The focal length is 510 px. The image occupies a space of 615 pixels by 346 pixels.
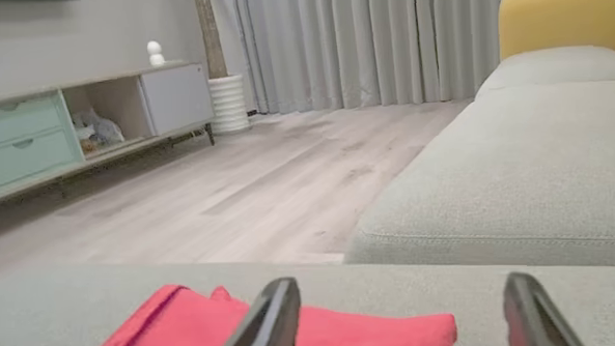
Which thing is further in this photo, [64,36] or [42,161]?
[64,36]

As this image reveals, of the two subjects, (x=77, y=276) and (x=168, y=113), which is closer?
(x=77, y=276)

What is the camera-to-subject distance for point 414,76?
12.257 ft

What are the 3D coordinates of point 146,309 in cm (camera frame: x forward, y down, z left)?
(33.1, 8.6, 10.0)

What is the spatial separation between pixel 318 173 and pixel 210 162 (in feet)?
2.738

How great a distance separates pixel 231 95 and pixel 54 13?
105.6cm

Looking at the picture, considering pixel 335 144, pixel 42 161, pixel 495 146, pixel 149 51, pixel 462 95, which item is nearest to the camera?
pixel 495 146

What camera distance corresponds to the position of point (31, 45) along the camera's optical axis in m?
2.694

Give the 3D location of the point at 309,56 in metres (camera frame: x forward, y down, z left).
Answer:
(4.047, -0.860, -0.032)

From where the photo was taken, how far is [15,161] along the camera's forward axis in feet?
7.282

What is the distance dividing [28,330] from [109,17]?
2943 millimetres

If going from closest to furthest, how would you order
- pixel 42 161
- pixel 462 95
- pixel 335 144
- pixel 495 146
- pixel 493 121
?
pixel 495 146
pixel 493 121
pixel 42 161
pixel 335 144
pixel 462 95

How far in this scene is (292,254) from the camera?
146.3 centimetres

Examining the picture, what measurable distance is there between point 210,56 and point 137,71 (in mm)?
845

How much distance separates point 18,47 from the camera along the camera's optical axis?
8.628 ft

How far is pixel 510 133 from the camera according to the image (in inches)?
34.57

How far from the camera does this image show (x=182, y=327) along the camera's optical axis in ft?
1.005

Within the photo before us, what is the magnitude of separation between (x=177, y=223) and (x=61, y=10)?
59.87 inches

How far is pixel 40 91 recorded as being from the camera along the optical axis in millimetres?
2298

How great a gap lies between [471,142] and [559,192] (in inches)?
11.63

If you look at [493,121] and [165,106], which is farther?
[165,106]

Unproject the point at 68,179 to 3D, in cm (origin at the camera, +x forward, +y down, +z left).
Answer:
(291.4, 5.0, 122.6)

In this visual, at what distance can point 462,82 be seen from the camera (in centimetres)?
359.6
